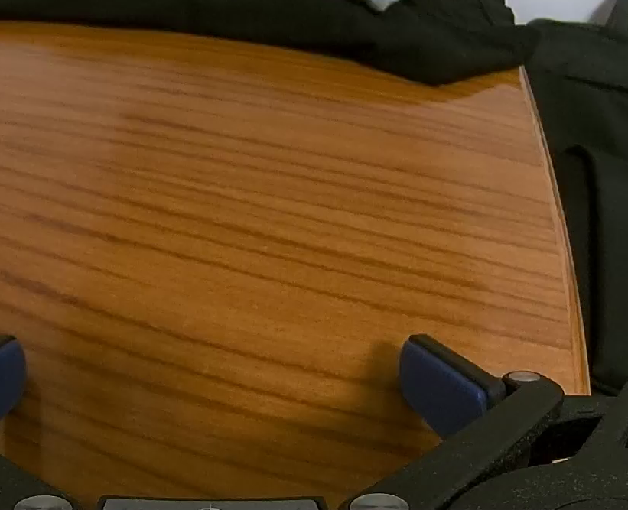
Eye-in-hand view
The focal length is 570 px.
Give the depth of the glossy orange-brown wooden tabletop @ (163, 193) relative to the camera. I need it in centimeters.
20.5
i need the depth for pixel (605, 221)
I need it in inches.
16.4
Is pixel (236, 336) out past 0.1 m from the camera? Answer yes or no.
Yes
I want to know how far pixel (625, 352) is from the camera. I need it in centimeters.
33.7
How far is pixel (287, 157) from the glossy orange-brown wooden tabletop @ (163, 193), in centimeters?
5.5
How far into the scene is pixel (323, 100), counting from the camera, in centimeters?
27.1
